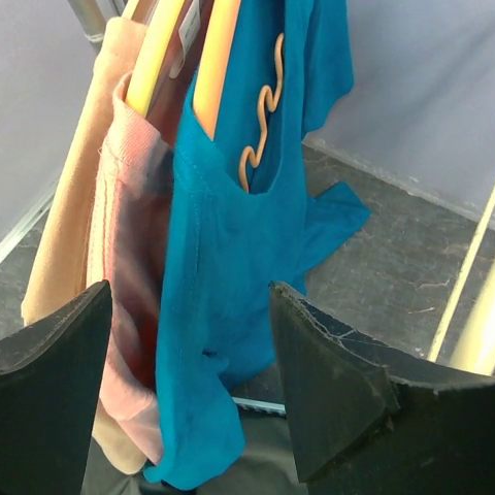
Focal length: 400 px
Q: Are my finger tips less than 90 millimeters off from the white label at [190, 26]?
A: no
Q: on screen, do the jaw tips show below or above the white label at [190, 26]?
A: below
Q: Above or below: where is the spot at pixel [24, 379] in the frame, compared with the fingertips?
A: below
